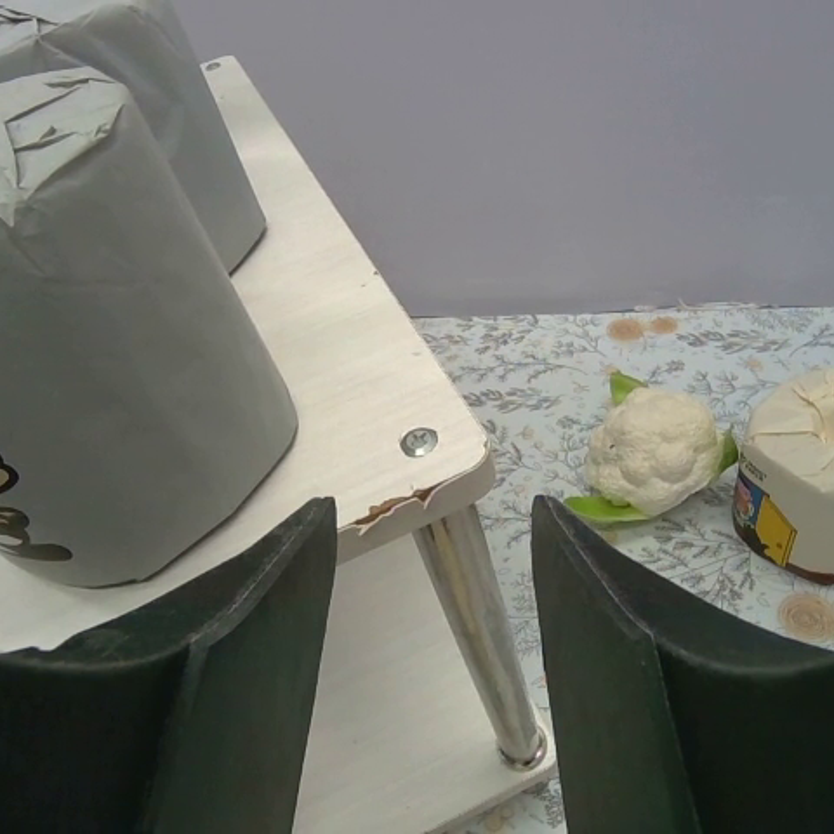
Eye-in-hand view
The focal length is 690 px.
Along where the gripper points, the separation between its tips and the printed label located at x=763, y=529 is 0.188 m.
The along-axis distance from the fingertips to the metal leg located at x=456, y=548 works out to 0.038 m.
From the hand's current position, the printed label located at x=763, y=529 is to the right.
Measured sideways from the fingers, the position of the metal leg is 0.007 m right.
